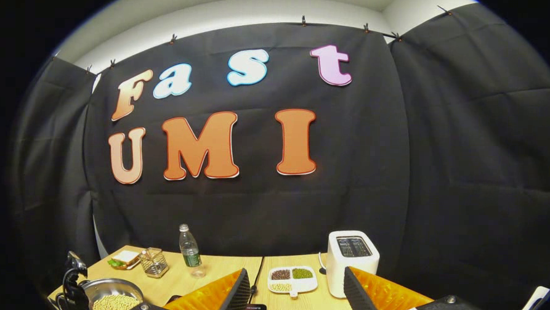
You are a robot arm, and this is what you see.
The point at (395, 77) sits 795 millimetres from the camera.
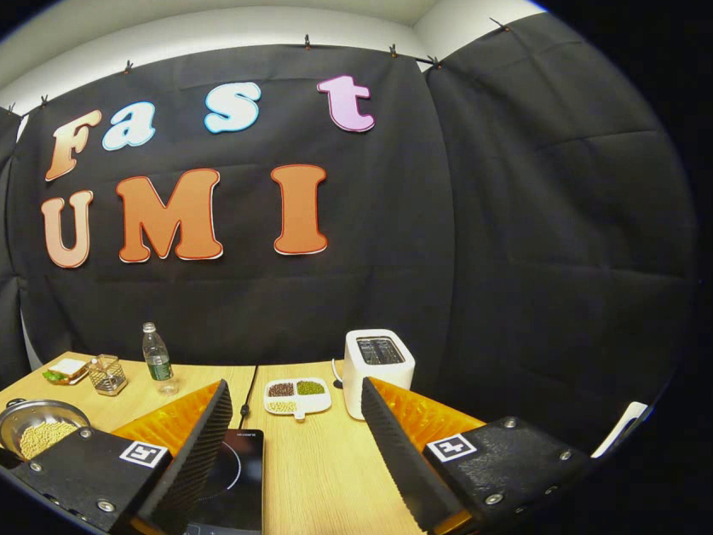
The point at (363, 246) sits 806 millimetres from the camera.
